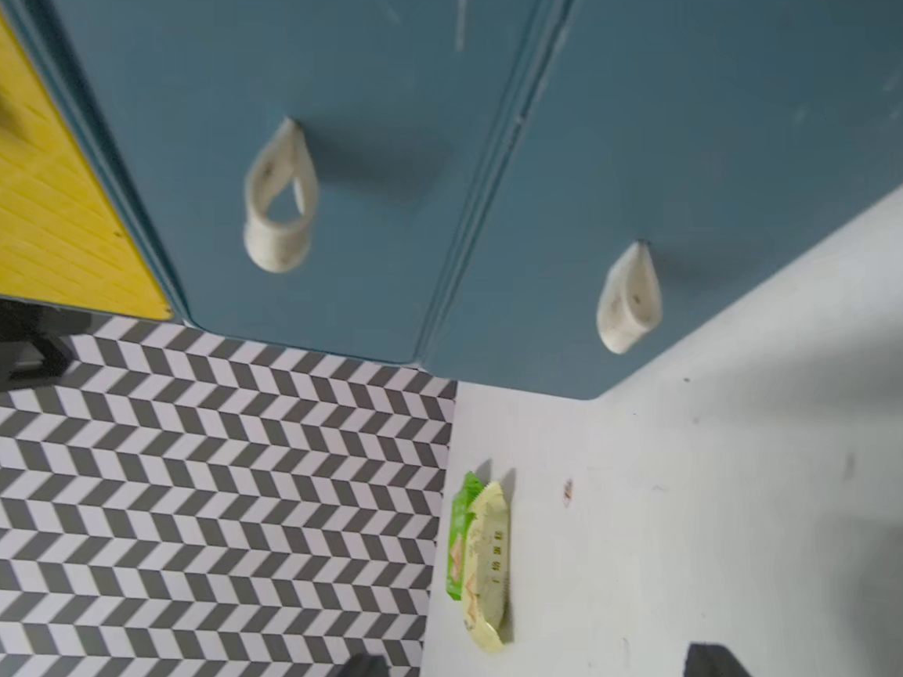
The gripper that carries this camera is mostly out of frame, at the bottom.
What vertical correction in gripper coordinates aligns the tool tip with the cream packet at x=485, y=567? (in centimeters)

down: 12.1 cm

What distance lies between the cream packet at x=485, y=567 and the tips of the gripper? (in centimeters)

17.9 cm

